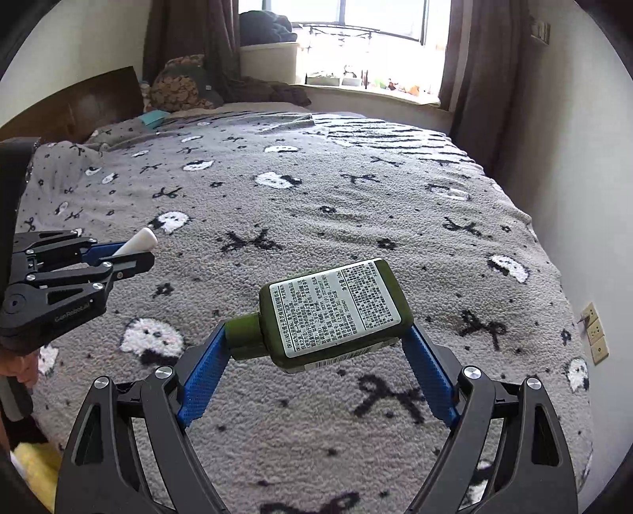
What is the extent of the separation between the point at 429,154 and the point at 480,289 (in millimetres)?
583

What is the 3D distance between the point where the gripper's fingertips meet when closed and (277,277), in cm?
18.3

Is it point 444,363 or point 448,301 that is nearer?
point 444,363

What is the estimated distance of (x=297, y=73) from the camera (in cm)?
125.9

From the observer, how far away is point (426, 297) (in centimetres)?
28.9

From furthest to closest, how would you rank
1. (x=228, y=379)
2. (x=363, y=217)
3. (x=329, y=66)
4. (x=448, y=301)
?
(x=329, y=66)
(x=363, y=217)
(x=448, y=301)
(x=228, y=379)

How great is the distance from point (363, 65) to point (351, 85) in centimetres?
37.1

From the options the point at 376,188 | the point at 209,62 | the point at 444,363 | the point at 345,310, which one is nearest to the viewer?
the point at 444,363

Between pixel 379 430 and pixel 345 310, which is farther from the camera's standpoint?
pixel 379 430

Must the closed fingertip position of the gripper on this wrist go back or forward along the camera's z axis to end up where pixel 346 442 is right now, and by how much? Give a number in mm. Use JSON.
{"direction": "forward", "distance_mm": 40}

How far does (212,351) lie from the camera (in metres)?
0.090

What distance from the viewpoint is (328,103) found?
4.248ft

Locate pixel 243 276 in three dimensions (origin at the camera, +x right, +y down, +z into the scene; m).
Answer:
(-0.094, 0.021, 0.305)

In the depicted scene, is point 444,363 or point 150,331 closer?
point 444,363

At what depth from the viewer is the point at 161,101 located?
1.129 metres

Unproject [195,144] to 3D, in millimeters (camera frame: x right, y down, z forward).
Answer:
(-409, -391, 689)

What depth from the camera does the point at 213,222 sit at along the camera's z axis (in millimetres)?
383

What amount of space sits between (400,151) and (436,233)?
411 mm

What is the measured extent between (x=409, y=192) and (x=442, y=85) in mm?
1296

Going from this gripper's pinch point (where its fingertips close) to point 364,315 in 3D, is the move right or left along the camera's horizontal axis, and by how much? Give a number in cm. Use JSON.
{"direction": "right", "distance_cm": 1.8}

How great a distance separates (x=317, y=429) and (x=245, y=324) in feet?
0.480

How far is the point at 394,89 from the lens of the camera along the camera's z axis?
1.683 m

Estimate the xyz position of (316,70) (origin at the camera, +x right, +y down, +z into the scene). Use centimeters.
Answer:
(0.4, -137.8, 137.7)

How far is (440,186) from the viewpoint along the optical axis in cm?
50.1

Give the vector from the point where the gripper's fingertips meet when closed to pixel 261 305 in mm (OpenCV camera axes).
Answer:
(-24, -17, -27)

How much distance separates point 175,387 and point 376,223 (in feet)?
1.239

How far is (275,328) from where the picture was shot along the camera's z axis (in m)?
0.095
